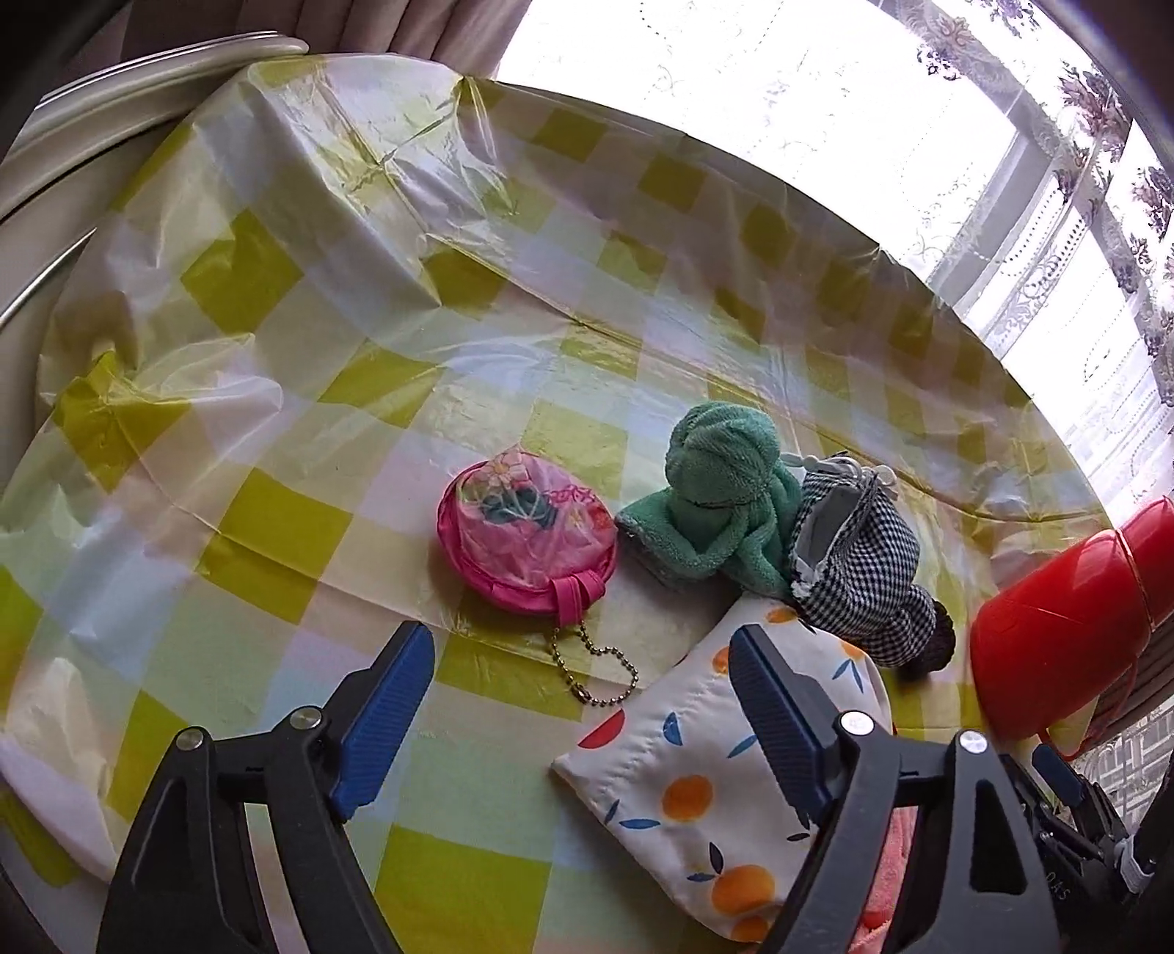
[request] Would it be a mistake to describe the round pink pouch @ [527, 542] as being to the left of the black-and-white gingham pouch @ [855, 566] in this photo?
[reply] no
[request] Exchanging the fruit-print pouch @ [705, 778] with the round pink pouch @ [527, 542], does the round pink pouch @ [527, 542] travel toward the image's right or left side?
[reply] right
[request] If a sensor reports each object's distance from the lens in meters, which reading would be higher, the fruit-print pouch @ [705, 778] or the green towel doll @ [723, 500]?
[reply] the green towel doll
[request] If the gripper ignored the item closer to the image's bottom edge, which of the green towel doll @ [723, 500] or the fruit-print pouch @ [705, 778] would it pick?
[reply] the green towel doll
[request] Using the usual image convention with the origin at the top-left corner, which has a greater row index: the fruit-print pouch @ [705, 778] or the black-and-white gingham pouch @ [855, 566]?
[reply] the fruit-print pouch
